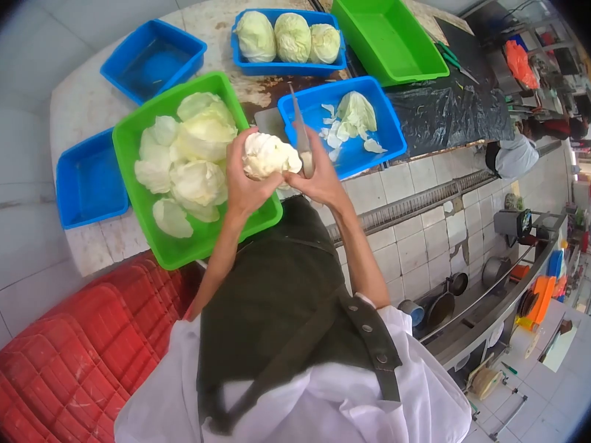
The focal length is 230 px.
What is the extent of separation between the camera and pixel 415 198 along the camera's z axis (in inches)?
67.54

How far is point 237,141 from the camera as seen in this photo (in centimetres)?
34.7

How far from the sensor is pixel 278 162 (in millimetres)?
360

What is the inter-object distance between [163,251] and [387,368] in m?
0.507

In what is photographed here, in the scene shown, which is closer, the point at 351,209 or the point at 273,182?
the point at 273,182

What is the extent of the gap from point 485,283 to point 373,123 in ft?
7.902

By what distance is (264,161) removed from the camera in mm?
356

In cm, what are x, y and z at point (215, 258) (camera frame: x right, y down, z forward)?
(-13.9, 6.5, 37.8)

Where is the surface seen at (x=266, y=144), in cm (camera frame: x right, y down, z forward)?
(-4.6, -12.2, 34.3)

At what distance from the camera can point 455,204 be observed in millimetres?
1765

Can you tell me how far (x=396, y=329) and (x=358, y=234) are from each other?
19.1cm

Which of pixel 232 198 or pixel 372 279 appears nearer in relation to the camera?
pixel 232 198

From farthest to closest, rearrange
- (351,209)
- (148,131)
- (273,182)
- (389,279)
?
(389,279), (148,131), (351,209), (273,182)

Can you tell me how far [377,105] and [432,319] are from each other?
6.162 ft

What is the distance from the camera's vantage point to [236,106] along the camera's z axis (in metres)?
0.443

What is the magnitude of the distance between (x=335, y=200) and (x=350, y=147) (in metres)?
0.292

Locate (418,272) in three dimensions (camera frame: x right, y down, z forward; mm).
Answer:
(1077, 435, 1743)

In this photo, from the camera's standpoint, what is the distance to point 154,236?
466 mm

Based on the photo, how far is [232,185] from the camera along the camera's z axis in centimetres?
35.6

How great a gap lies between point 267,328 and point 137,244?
0.545 metres

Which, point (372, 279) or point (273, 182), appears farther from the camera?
point (372, 279)

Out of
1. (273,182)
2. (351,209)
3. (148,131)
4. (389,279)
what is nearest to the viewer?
(273,182)

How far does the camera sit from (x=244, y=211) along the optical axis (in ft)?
1.183
